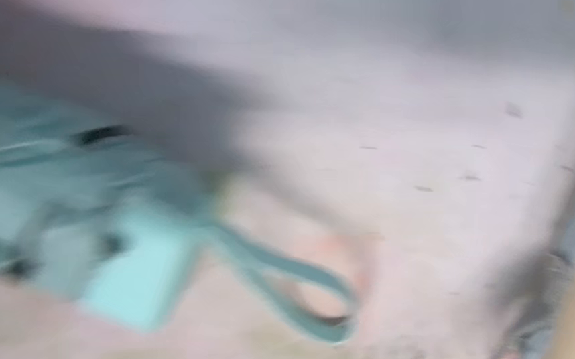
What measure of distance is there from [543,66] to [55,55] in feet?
0.59

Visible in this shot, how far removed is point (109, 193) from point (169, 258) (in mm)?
24

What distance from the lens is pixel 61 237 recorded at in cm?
15.5

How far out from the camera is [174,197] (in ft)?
0.51

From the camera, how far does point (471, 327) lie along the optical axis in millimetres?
191

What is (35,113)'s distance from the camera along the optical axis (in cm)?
15.3

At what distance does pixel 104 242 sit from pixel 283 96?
7.4 cm

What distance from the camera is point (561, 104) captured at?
17.1 cm

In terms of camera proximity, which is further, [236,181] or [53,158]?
[236,181]

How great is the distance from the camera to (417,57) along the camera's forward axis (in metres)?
0.17

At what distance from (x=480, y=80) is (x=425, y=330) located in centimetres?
10.5

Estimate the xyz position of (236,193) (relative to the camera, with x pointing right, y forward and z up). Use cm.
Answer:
(-1.7, 18.9, -0.5)

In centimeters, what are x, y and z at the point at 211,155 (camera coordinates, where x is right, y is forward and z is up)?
(-2.5, 18.7, 0.8)

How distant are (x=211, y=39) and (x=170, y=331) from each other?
0.11 meters

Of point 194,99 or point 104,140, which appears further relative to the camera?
point 194,99

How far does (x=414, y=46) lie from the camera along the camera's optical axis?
173 mm

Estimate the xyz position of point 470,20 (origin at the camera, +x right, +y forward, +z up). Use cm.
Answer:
(7.3, 16.9, 6.0)

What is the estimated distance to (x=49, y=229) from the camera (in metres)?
0.15

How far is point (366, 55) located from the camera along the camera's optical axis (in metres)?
0.17

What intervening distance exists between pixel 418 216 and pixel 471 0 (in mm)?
85

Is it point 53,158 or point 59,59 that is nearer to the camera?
point 53,158
